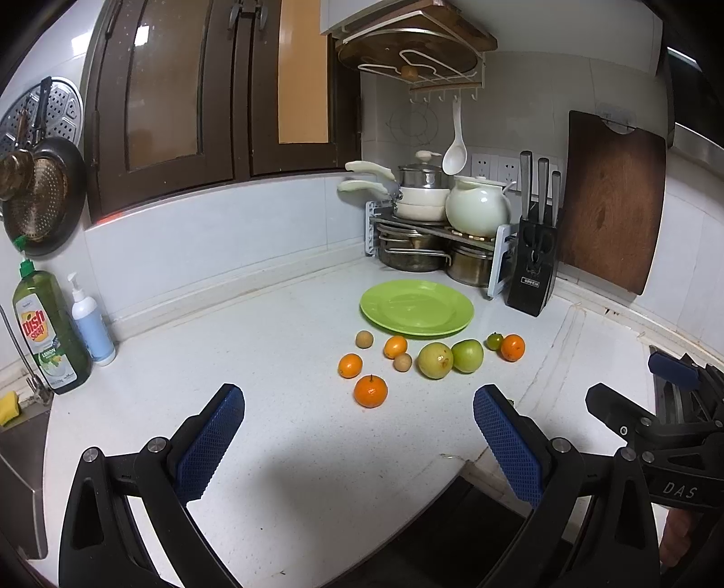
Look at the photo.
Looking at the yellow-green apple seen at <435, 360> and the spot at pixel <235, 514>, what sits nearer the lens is the spot at pixel <235, 514>.
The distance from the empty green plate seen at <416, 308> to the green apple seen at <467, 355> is 0.20 meters.
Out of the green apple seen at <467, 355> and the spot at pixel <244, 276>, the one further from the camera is the spot at pixel <244, 276>.
